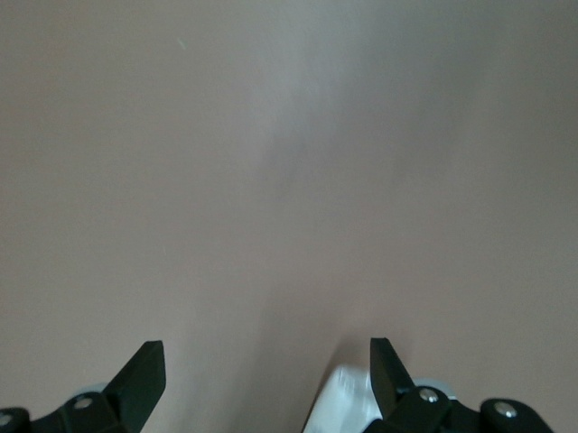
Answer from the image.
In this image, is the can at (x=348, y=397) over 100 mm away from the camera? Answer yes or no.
yes
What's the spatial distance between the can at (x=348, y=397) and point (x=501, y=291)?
178 mm
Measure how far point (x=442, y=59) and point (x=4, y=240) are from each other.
438 mm
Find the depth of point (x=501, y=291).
334 mm
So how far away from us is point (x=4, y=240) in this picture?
316 mm
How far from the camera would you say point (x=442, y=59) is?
327 mm
